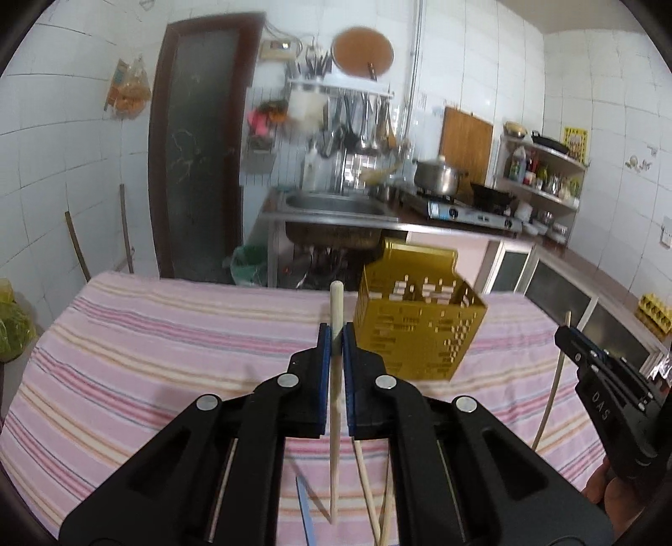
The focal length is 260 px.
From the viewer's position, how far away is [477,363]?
1.149 feet

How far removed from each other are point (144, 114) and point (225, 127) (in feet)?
1.947

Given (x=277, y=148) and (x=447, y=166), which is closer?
(x=447, y=166)

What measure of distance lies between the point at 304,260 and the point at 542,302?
58.74 inches

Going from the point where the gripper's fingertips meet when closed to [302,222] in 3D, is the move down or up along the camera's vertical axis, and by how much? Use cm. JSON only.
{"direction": "up", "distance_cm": 22.0}

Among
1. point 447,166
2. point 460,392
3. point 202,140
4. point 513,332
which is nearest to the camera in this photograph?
point 460,392

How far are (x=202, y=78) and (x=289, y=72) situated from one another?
20.99 inches

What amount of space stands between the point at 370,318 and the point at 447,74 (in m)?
1.775

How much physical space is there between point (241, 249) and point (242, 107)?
833 millimetres

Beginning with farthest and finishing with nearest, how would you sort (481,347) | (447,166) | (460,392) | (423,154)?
(423,154) → (447,166) → (481,347) → (460,392)

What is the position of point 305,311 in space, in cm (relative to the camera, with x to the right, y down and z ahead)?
(-5.0, 7.2, 42.8)

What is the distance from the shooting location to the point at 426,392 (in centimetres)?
30.2

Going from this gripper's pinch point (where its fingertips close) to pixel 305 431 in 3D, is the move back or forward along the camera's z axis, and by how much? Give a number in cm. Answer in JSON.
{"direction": "back", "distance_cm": 7.1}

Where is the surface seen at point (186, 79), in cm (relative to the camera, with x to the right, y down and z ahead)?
(-89.0, -112.2, 104.1)

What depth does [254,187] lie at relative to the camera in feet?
4.651

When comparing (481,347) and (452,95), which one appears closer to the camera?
(481,347)

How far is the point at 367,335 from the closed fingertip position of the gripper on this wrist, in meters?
0.168

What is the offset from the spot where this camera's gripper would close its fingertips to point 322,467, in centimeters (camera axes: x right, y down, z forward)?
(-1.3, 16.3, 7.1)

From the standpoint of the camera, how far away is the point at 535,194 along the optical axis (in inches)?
62.92

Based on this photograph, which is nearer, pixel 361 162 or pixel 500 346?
pixel 500 346

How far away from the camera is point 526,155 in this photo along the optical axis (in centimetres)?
138.1

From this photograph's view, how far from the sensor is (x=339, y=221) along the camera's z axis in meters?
0.981

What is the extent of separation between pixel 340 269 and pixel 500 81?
1.862 m

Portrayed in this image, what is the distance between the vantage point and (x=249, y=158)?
4.379ft

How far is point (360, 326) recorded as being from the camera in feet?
0.945

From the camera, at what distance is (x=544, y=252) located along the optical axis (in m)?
1.151

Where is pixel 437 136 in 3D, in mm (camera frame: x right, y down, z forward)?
(652, -845, 1426)
